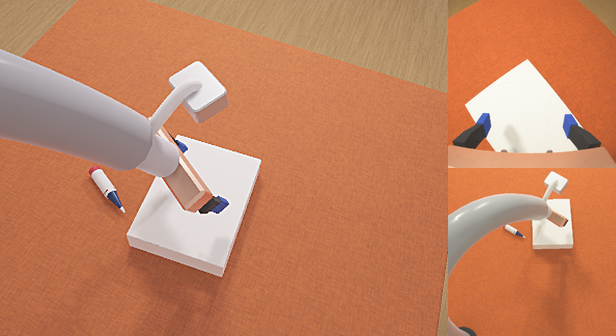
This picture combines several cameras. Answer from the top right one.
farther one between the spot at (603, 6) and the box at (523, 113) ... the spot at (603, 6)
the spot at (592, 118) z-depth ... 22.0cm
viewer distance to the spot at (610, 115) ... 22.3cm
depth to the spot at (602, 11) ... 131.9cm
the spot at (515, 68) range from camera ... 20.5cm
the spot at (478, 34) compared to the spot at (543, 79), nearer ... the spot at (543, 79)
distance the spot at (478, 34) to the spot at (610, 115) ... 36.4cm
